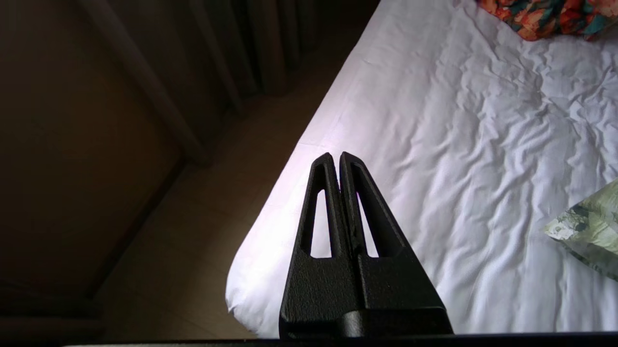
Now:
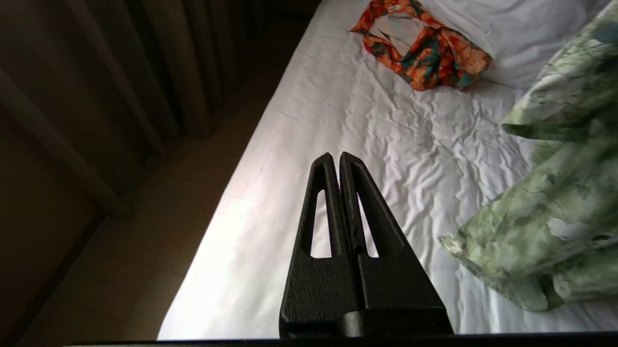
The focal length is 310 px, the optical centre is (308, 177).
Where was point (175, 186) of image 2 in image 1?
[249, 142]
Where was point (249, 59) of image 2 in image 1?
[328, 18]
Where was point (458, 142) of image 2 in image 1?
[577, 102]
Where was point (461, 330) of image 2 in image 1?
[561, 312]
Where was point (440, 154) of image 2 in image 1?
[550, 114]
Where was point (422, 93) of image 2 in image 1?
[532, 44]
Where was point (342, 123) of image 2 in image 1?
[431, 74]
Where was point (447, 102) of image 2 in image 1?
[566, 54]
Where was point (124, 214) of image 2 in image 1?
[204, 163]
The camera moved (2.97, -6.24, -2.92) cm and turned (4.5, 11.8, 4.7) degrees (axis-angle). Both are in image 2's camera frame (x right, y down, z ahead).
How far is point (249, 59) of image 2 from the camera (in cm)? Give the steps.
In image 1: (328, 18)
Lens distortion: small
Without the rotation = (328, 18) rotated by (-4.5, -11.8, -4.7) degrees = (252, 47)
Disparity in y = 47 - 59 = -12 px
Pixels from centre = 47 - 177 = -130 px
Depth = (focal length * move down - pixels from centre * move ahead) / disparity = (310 * (-6.24) - (-130) * (-2.92)) / (-12) = (-1934.4 - 379.6) / (-12) = -2314 / (-12) = 192.8 cm
